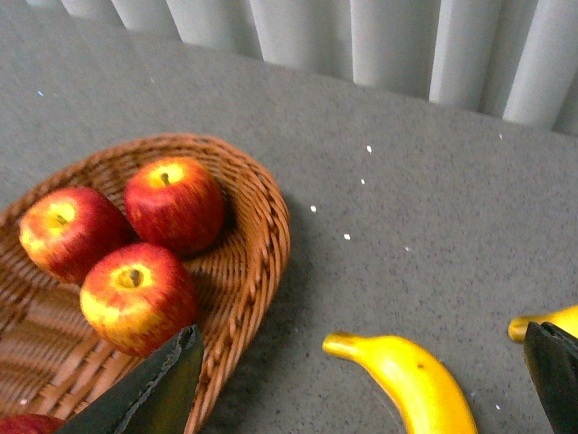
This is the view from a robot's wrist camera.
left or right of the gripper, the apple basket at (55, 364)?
left
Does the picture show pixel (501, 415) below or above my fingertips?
below
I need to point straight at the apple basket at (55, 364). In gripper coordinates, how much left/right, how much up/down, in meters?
0.201 meters to the left, 0.149 meters down
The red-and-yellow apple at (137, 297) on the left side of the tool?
yes
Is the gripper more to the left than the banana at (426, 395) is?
yes
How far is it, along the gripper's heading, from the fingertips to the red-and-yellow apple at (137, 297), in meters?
0.122 meters
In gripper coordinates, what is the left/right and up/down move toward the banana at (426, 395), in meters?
0.051 meters to the right, 0.115 meters down
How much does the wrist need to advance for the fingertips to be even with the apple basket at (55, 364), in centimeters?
12.8 centimeters
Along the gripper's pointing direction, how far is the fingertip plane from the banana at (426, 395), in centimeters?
7.5 centimeters
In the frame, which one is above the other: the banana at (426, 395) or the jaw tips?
the jaw tips
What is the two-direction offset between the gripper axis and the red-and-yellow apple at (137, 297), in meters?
0.123 meters to the left, 0.083 meters down
